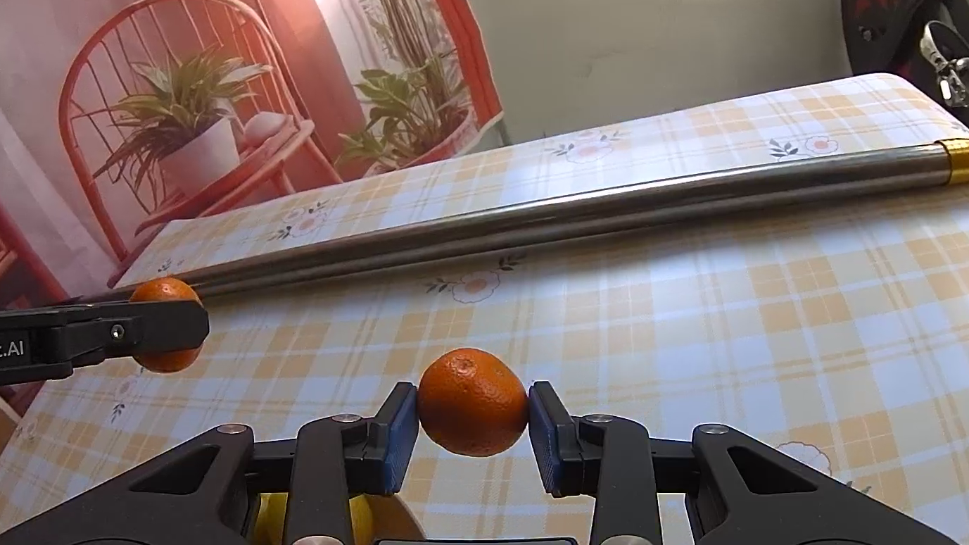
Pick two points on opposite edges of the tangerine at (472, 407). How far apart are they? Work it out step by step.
Actual size: about 2.9 cm
Opposite edges: (472, 348), (472, 455)
Size in the image = 455 - 348 = 107 px
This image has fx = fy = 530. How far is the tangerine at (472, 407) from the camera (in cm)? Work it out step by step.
Depth = focal length * actual size / size in the image = 530 * 2.9 / 107 = 14.4 cm
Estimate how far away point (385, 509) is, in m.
0.196
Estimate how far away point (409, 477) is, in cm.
23.9
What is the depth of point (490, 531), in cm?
20.4
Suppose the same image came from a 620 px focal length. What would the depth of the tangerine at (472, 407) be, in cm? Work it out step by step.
Depth = focal length * actual size / size in the image = 620 * 2.9 / 107 = 16.8 cm
